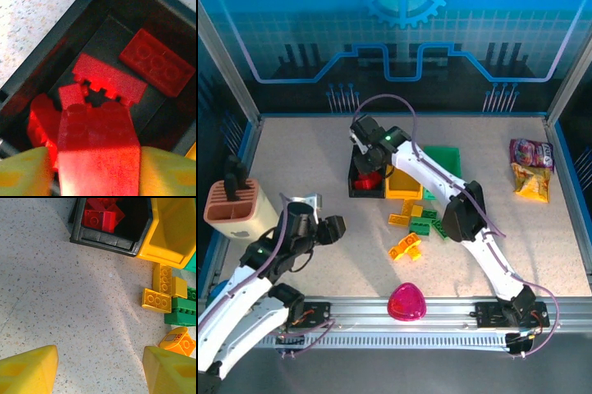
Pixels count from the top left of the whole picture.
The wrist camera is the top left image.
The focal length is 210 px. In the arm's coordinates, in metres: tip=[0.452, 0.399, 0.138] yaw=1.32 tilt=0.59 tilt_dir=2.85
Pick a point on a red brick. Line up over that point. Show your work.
Red brick: pixel (99, 179)
Spot straight below the gripper: (95, 157)
Offset right in the picture ≈ 0.001 m
Offset up in the picture ≈ -0.005 m
Picture right, in the arm's axes = (cos(yaw), sin(yaw)) = (cos(1.32), sin(1.32)) = (0.248, 0.969)
Picture up, in the arm's axes = (-sin(yaw), cos(yaw)) = (-0.969, 0.248)
Move = offset right * picture right + offset up * picture up = 0.001 * (0.248, 0.969) + (-0.005) * (-0.969, 0.248) = (0.005, 0.000) m
New position = tip + move = (0.452, 0.399) + (0.005, 0.000) = (0.457, 0.399) m
Length of the move = sqrt(0.005^2 + 0.000^2) = 0.005 m
Lined up already (within 0.02 m)? 0.005 < 0.02, so yes
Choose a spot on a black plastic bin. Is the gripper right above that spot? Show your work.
Black plastic bin: pixel (45, 47)
Spot straight below the gripper: (95, 157)
Offset right in the picture ≈ -0.031 m
Offset up in the picture ≈ 0.061 m
Picture right, in the arm's axes = (cos(yaw), sin(yaw)) = (cos(1.32), sin(1.32)) = (0.248, 0.969)
Picture up, in the arm's axes = (-sin(yaw), cos(yaw)) = (-0.969, 0.248)
Move = offset right * picture right + offset up * picture up = -0.031 * (0.248, 0.969) + 0.061 * (-0.969, 0.248) = (-0.067, -0.015) m
New position = tip + move = (0.452, 0.399) + (-0.067, -0.015) = (0.385, 0.384) m
Length of the move = sqrt((-0.067)^2 + (-0.015)^2) = 0.069 m
Lined up (within 0.02 m)? 0.069 >= 0.02, so no
